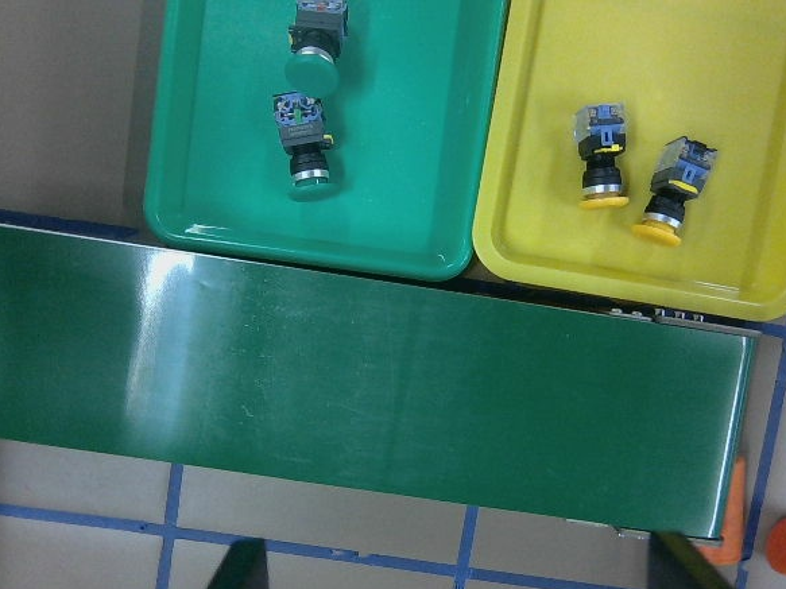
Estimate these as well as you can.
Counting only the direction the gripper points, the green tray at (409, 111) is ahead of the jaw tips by 36.2cm.
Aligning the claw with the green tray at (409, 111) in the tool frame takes 1.2cm left and 18.8cm up.
